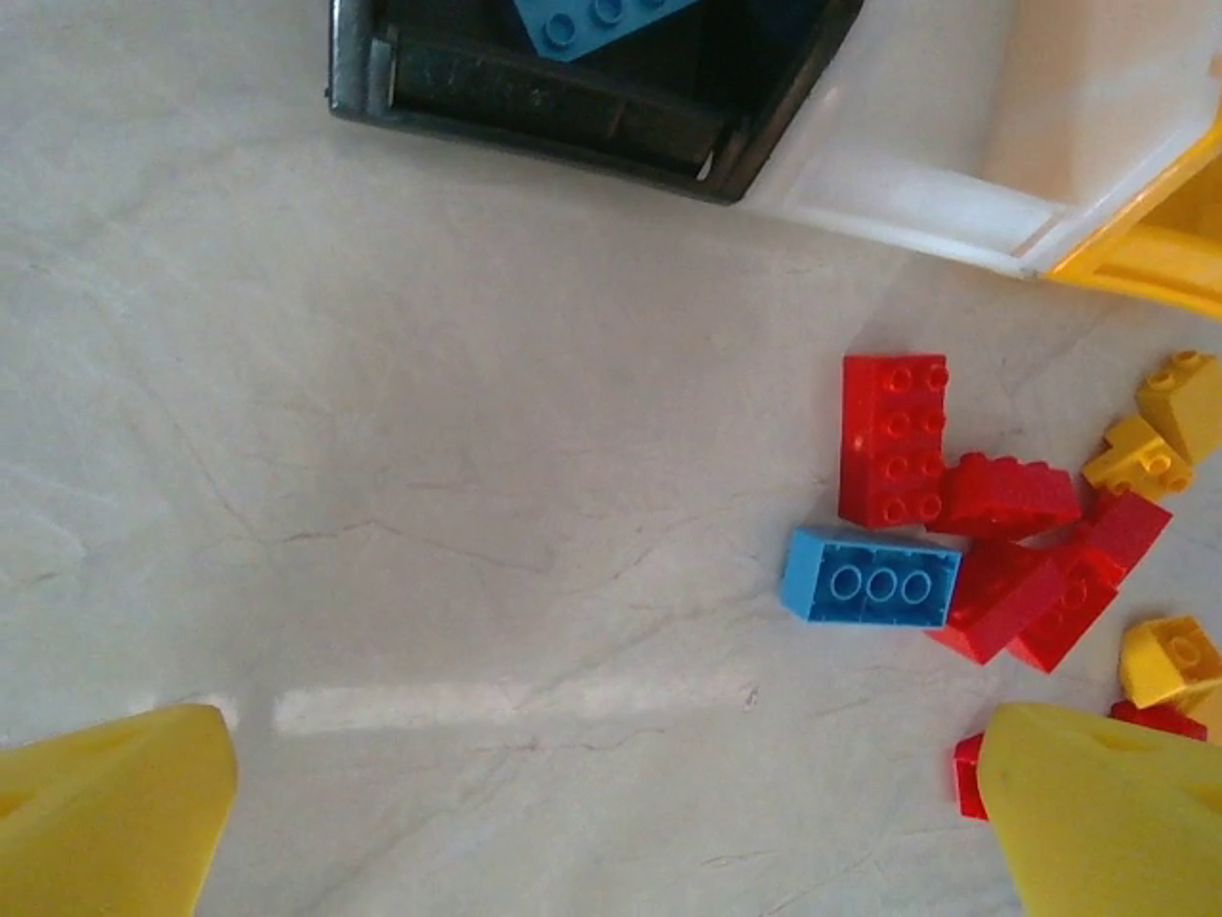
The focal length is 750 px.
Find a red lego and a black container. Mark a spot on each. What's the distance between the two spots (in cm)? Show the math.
Red lego: pixel (892, 425), depth ≈ 27.0 cm
Black container: pixel (680, 106), depth ≈ 20.4 cm
Offset in the image plane ≈ 11.9 cm
Depth offset = 27.0 − 20.4 = 6.6 cm
Straight-line distance = √(offset in the image plane² + depth offset²) = √(11.9² + 6.6²) = 13.6 cm
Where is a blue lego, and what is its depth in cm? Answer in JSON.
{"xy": [846, 577], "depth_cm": 28.0}
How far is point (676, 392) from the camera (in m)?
0.267
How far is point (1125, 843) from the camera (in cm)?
6.9
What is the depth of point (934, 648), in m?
0.323
